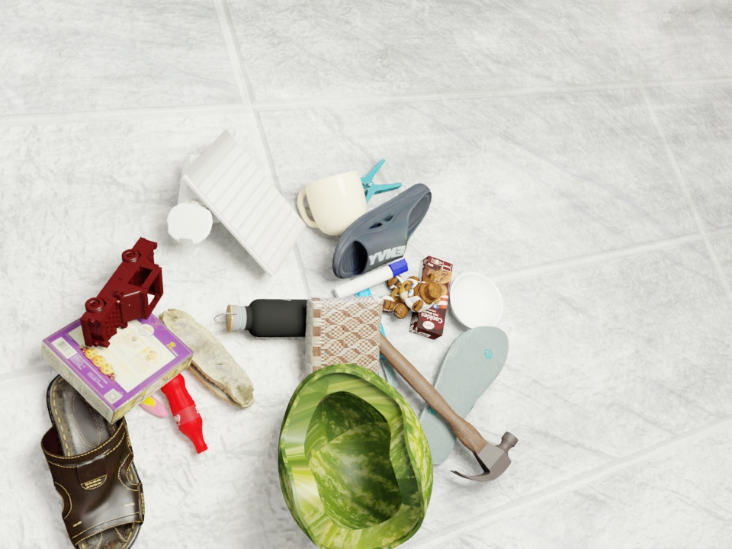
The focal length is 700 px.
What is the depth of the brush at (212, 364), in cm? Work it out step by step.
Edge pixels: (167, 309), (248, 407)
True size across the view ≈ 19.1 cm
Apparent size = √((248 - 167)² + (407 - 309)²) = 127 px
Depth = focal length × true size / apparent size = 700 × 19.1 / 127 = 105.3 cm
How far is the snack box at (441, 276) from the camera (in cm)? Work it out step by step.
Edge pixels: (440, 259), (425, 336)
True size across the view ≈ 14.1 cm
Apparent size = √((440 - 425)² + (336 - 259)²) = 78 px
Depth = focal length × true size / apparent size = 700 × 14.1 / 78 = 126.5 cm
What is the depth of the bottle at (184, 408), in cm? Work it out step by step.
Edge pixels: (170, 380), (202, 452)
True size across the view ≈ 11.5 cm
Apparent size = √((202 - 170)² + (452 - 380)²) = 79 px
Depth = focal length × true size / apparent size = 700 × 11.5 / 79 = 101.9 cm
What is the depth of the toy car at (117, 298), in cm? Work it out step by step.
Edge pixels: (156, 247), (84, 344)
True size across the view ≈ 16.9 cm
Apparent size = √((156 - 84)² + (344 - 247)²) = 121 px
Depth = focal length × true size / apparent size = 700 × 16.9 / 121 = 97.8 cm
